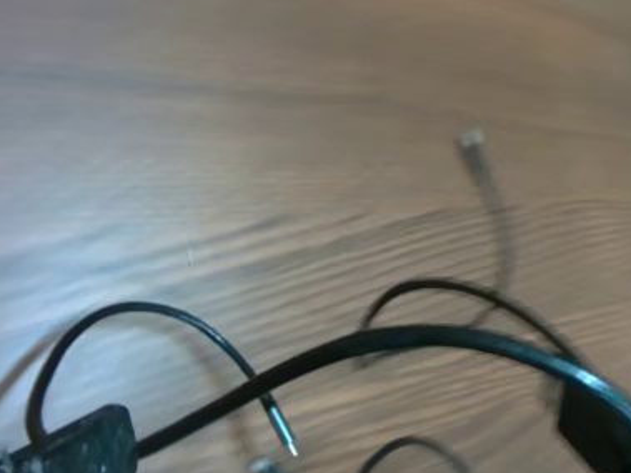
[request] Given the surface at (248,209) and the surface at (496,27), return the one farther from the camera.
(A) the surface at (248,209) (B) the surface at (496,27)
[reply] (B) the surface at (496,27)
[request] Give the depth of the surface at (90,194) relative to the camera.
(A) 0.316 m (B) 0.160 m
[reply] (A) 0.316 m
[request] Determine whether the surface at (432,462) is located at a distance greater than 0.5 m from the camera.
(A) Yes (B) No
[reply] (B) No
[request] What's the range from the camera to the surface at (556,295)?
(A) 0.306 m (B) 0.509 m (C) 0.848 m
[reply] (B) 0.509 m
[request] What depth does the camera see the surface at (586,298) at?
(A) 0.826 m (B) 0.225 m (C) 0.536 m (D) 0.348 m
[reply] (C) 0.536 m
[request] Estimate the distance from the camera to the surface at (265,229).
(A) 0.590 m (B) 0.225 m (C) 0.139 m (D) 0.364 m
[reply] (D) 0.364 m
